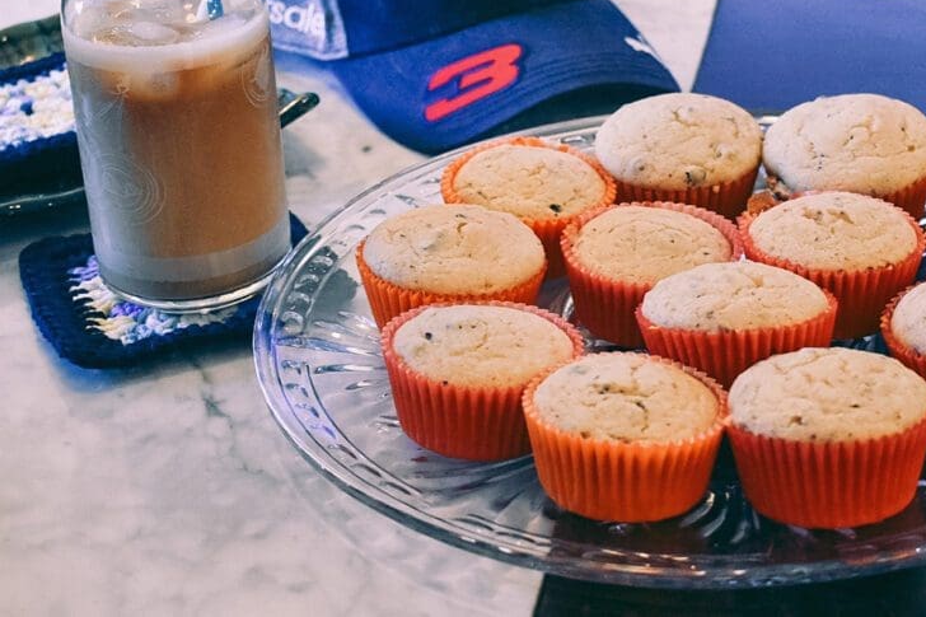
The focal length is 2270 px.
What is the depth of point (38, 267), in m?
0.887
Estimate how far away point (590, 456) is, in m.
0.737
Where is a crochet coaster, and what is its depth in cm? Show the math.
Position in the image: (112, 316)
Edges: (23, 290), (251, 330)
Apparent span = √((251 - 23)² + (330 - 290)²) = 231 px
True span ≈ 8.7 cm
Distance = focal length × true span / apparent span = 2270 × 8.7 / 231 = 85.5 cm
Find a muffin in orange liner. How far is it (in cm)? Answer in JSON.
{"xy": [828, 436], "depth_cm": 73.8}
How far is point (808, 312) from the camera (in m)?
0.813
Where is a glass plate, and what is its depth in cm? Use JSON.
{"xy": [723, 528], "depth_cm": 74.1}
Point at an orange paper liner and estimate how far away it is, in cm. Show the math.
Position in the image: (829, 473)
Edges: (742, 478), (921, 471)
Apparent span = √((921 - 742)² + (478 - 471)²) = 179 px
True span ≈ 5.9 cm
Distance = focal length × true span / apparent span = 2270 × 5.9 / 179 = 74.8 cm
